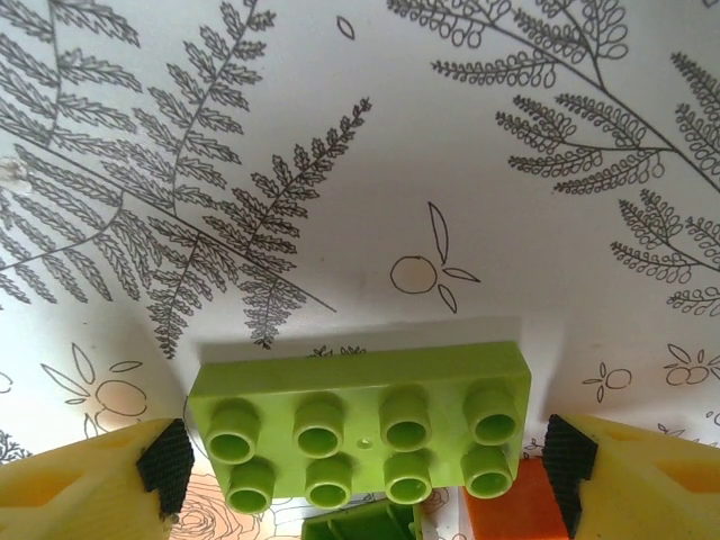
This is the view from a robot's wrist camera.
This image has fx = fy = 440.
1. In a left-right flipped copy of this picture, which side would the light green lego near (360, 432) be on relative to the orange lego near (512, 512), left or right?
right
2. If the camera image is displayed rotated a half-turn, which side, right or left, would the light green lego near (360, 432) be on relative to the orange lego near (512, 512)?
right
